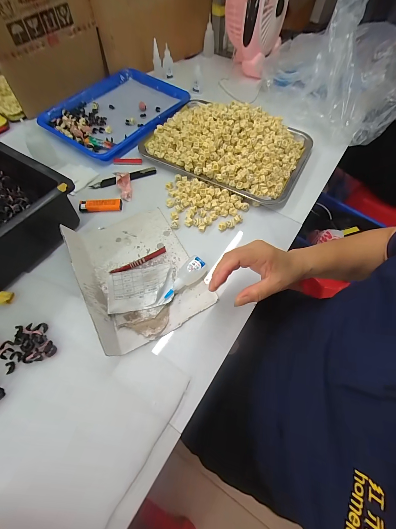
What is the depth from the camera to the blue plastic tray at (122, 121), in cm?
58.4
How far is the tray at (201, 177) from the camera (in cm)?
49.6
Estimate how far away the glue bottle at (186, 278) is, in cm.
36.9
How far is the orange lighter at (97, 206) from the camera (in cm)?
44.6
